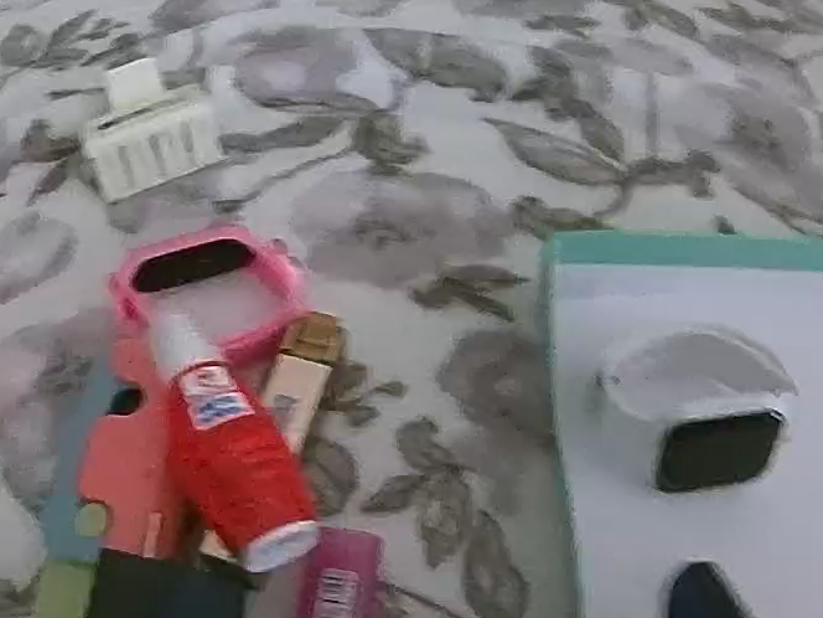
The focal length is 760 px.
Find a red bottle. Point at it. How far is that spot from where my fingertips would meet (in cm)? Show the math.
Where the fingertips would meet: at (431, 572), depth ≈ 13.1 cm
Red bottle: at (232, 461), depth ≈ 17.8 cm
Ahead = object depth − fingertip depth = 17.8 − 13.1 = 4.7 cm
Right of the fingertips ≈ -4.8 cm
Down from the fingertips ≈ -1.4 cm
Distance = √(ahead² + right² + down²) = √(4.7² + (-4.8)² + (-1.4)²) = 6.9 cm
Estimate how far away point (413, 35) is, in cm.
31.3
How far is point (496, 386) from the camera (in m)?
0.238
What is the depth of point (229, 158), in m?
0.291
